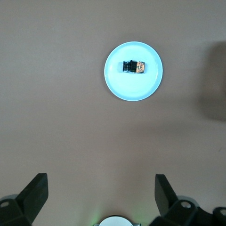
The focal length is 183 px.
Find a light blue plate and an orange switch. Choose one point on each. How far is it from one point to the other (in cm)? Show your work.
Light blue plate: pixel (132, 89), depth ≈ 60.5 cm
Orange switch: pixel (134, 67), depth ≈ 56.6 cm
Offset in the image plane ≈ 6.2 cm
Depth offset = 60.5 − 56.6 = 3.9 cm
Straight-line distance = √(offset in the image plane² + depth offset²) = √(6.2² + 3.9²) = 7.3 cm
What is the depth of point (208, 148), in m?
0.643
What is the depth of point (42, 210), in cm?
72.3
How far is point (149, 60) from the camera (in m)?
0.583
